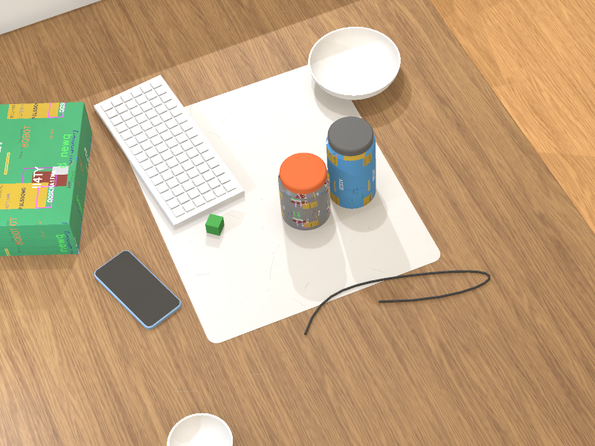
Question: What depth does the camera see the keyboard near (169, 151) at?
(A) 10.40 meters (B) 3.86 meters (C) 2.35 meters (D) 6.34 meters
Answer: (C) 2.35 meters

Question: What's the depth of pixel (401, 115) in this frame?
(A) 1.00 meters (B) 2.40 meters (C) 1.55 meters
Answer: (B) 2.40 meters

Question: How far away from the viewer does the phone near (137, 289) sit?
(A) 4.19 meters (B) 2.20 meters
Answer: (B) 2.20 meters

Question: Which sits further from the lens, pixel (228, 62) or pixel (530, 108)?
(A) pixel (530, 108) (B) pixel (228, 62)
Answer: (A) pixel (530, 108)

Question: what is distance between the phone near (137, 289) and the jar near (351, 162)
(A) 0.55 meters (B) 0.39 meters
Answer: (B) 0.39 meters

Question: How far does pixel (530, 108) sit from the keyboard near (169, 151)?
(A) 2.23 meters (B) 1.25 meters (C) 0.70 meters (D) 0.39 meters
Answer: (B) 1.25 meters

